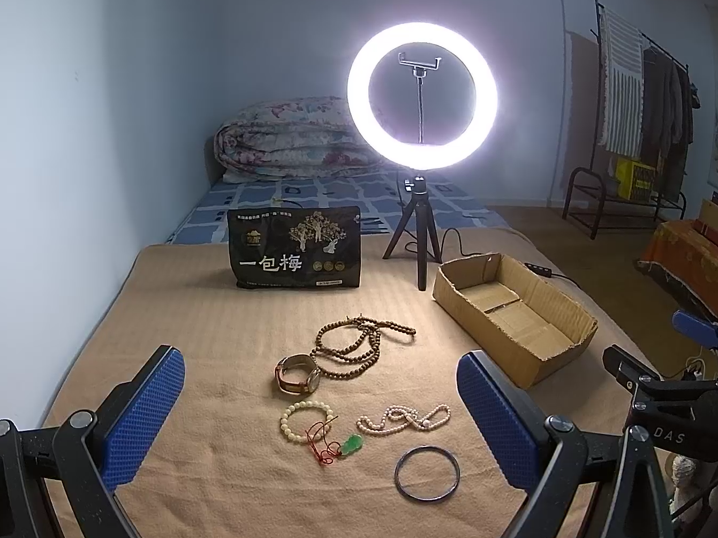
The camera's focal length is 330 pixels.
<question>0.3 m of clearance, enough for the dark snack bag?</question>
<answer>yes</answer>
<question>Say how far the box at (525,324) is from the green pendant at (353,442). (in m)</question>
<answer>0.349</answer>
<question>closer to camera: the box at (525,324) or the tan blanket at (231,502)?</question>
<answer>tan blanket</answer>
